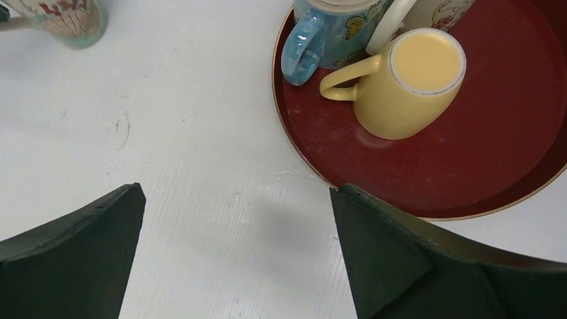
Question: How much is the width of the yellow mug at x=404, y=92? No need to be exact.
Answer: About 113 millimetres

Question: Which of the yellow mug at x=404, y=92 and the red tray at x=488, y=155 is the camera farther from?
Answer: The red tray

